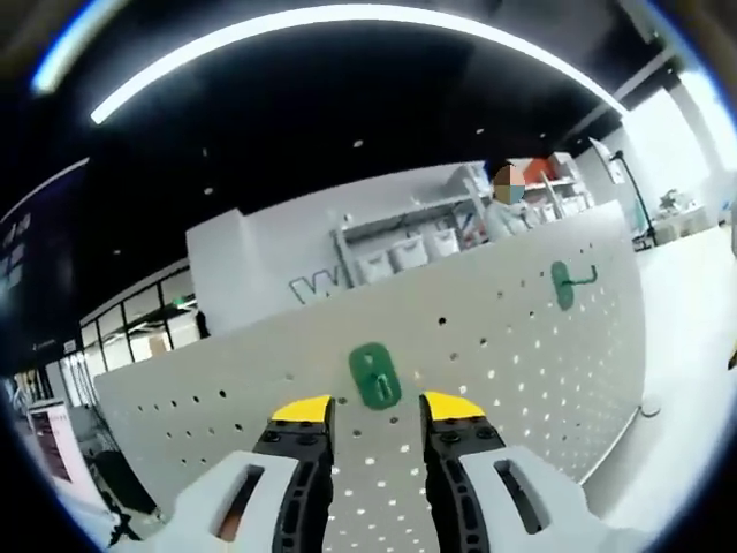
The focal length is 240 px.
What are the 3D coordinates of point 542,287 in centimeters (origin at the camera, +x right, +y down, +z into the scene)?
(14.1, 0.4, 16.8)

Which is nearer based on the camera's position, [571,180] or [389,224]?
[389,224]

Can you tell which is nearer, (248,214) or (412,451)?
(412,451)

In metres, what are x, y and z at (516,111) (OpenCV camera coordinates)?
(1.831, -2.174, 2.145)

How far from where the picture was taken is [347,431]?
0.449 feet

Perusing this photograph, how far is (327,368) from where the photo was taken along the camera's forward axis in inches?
5.53

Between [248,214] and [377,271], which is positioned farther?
[248,214]

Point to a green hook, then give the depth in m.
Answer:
(374,376), 0.144 m

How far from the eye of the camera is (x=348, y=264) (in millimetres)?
2089

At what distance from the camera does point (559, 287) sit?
17.1 centimetres

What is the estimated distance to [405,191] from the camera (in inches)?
113.05

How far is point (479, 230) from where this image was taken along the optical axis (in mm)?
2652

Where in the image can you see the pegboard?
(507, 346)

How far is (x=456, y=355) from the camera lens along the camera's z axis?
0.15m

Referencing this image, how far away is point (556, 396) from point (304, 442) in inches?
8.66

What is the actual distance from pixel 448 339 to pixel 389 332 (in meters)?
0.04

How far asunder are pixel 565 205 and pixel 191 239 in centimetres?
504.5

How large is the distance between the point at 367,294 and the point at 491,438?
0.348 feet

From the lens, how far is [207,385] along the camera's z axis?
128 millimetres
